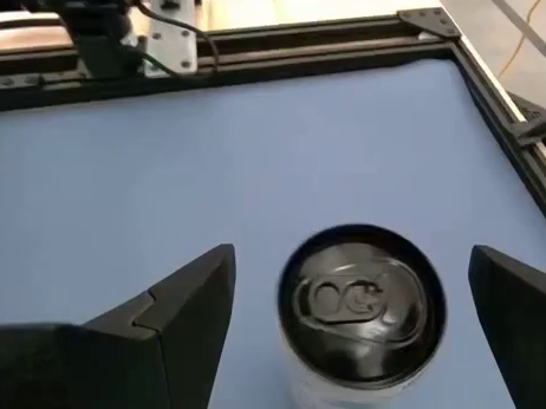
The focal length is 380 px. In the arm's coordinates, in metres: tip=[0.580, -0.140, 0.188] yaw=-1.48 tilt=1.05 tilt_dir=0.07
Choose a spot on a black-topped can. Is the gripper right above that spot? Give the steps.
Black-topped can: pixel (359, 290)
Spot straight below the gripper: (349, 299)
Gap right in the image ≈ 0.003 m
Gap up in the image ≈ 0.004 m
Image right, in the arm's axes = (cos(yaw), sin(yaw)) = (cos(-1.48), sin(-1.48)) = (0.091, -0.996)
Image up, in the arm's axes = (-sin(yaw), cos(yaw)) = (0.996, 0.091)
Move = gap right · image right + gap up · image up = 0.003 · (0.091, -0.996) + 0.004 · (0.996, 0.091) = (0.004, -0.003) m
Target = tip + move = (0.580, -0.140) + (0.004, -0.003) = (0.584, -0.143) m
Distance to move = √(0.004² + (-0.003)²) = 0.005 m
Lined up (within 0.02 m)? 0.005 < 0.02, so yes
